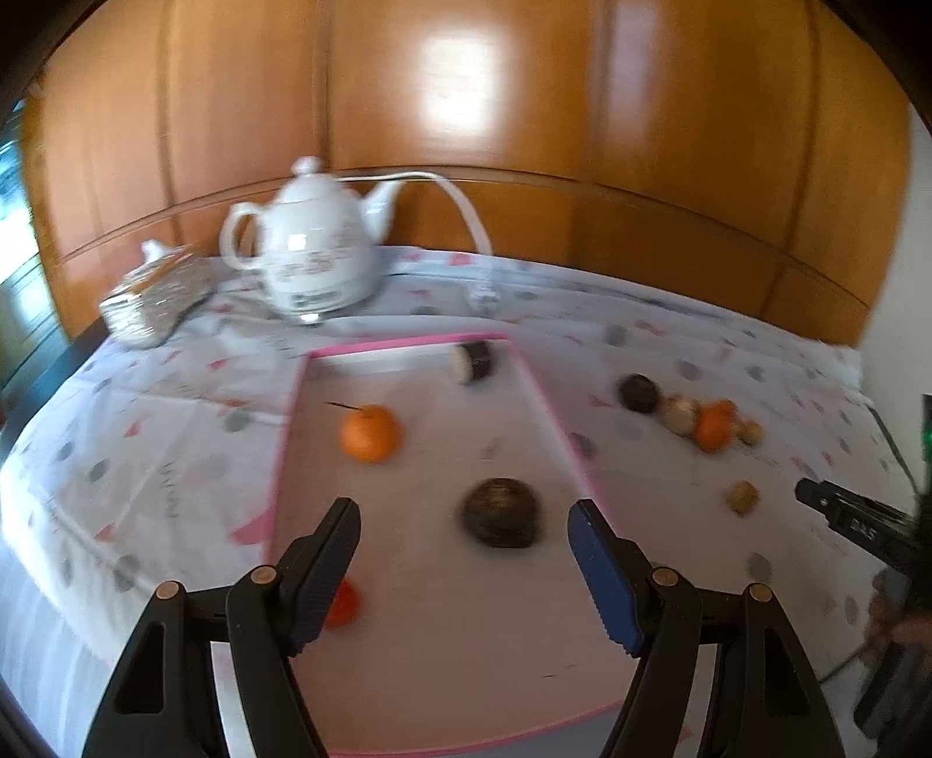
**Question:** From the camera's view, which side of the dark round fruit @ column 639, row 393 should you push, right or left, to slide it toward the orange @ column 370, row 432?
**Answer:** right

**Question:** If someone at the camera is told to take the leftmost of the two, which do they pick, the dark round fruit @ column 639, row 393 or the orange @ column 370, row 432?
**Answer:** the orange

